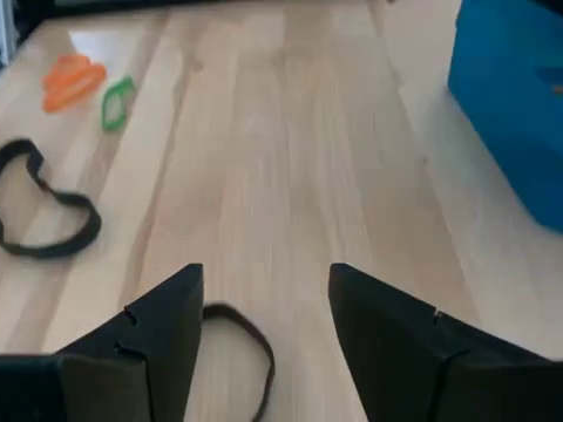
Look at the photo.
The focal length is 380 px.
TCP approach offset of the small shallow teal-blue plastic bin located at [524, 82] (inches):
5.2
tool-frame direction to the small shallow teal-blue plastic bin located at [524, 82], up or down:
up
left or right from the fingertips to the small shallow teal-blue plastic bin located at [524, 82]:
right
